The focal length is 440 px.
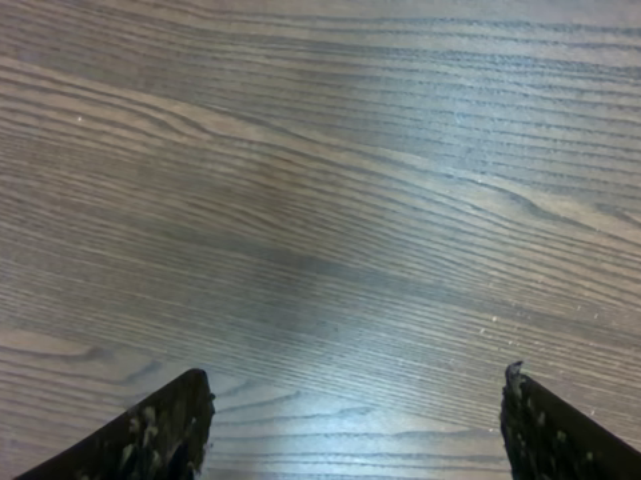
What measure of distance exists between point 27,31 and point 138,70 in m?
0.06

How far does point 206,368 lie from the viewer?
0.29 m

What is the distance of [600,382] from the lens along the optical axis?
269 millimetres

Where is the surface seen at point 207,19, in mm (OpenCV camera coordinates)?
(-61, -121, 243)

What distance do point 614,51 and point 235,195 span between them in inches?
9.10

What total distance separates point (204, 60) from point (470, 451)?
0.980 feet

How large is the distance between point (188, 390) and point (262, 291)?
0.19 m

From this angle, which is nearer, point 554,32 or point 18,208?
point 554,32

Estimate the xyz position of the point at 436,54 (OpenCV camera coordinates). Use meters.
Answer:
(0.065, -0.104, 0.236)

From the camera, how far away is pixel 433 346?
0.27 m

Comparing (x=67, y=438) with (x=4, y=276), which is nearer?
(x=4, y=276)

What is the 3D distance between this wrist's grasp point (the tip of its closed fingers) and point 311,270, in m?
0.17

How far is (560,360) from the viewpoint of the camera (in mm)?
268

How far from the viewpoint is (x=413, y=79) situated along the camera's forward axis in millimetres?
240

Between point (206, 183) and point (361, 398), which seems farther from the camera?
point (361, 398)

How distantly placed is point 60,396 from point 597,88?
0.39 meters

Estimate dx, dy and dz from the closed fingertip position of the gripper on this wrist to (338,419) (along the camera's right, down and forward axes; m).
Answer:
(0.005, 0.086, 0.194)

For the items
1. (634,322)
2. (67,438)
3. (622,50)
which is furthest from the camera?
(67,438)

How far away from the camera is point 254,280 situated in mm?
272

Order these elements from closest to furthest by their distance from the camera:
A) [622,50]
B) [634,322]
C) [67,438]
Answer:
1. [622,50]
2. [634,322]
3. [67,438]

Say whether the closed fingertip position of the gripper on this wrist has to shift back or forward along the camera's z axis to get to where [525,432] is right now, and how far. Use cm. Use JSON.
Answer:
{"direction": "back", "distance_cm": 1.7}

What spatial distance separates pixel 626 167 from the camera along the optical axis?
0.784ft

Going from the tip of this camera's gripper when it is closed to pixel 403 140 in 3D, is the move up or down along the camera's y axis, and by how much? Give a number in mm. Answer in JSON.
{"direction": "up", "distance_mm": 91}

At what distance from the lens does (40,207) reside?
27.3 centimetres

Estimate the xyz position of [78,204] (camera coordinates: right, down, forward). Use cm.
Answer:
(-14.3, -2.1, 27.1)

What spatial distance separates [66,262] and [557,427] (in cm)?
28.8

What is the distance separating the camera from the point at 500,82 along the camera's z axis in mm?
236
